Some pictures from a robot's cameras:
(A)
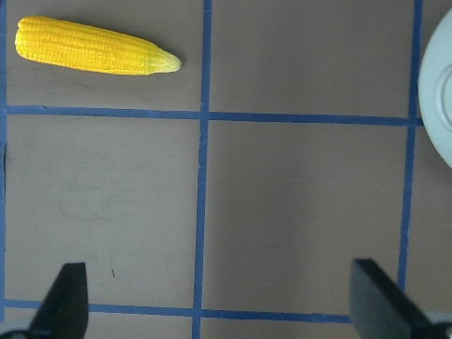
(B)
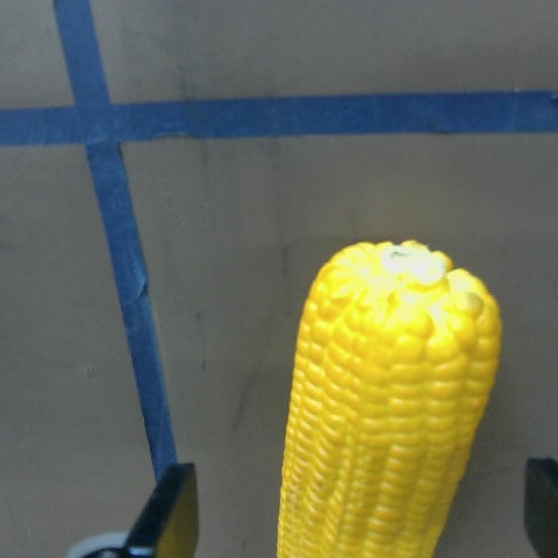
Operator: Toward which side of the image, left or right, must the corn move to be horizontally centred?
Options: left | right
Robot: left
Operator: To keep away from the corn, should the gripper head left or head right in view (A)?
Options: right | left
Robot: right
